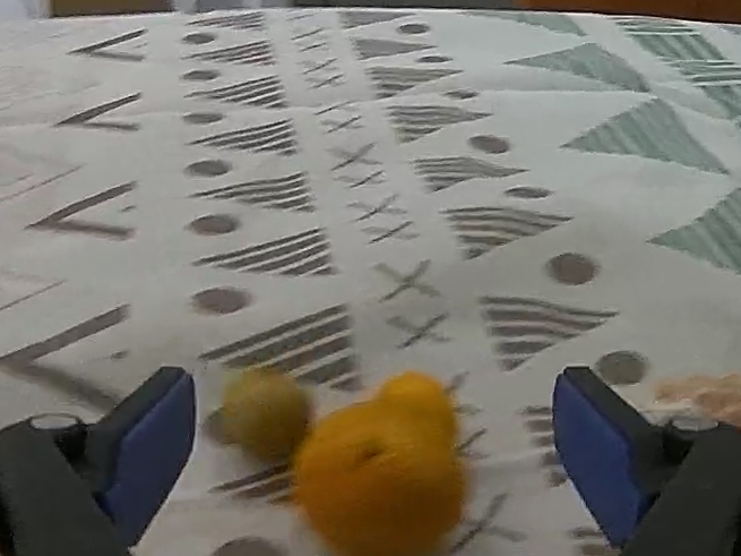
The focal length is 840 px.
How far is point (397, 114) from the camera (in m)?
0.397
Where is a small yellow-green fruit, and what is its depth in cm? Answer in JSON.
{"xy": [263, 405], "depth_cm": 22.0}
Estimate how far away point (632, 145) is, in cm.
38.2
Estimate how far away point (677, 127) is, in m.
0.403
